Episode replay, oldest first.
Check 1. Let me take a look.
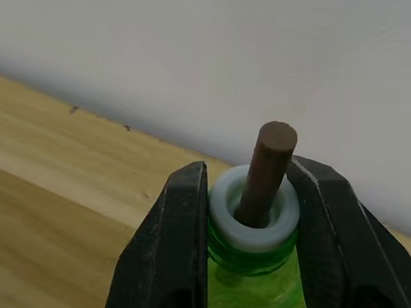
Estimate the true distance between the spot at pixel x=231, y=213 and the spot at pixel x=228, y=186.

It's about 7 millimetres.

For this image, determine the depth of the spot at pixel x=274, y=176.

Approximately 72 millimetres.

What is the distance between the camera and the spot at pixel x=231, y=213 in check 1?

Roughly 87 millimetres.

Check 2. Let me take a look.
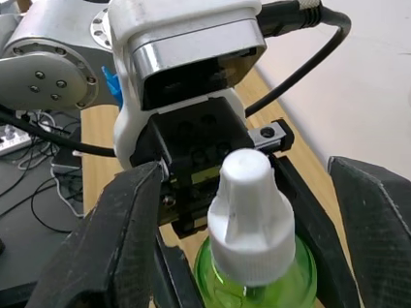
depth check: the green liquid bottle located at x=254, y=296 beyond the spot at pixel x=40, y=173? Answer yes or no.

No.

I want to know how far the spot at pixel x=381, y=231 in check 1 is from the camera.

Looks like 70 millimetres.

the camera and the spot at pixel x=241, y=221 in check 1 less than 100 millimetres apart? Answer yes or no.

Yes.

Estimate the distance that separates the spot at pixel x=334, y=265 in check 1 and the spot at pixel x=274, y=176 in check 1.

Close to 19 millimetres.

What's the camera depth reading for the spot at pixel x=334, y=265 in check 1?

About 66 millimetres from the camera.

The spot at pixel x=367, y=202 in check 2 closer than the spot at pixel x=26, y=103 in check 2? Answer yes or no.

Yes.

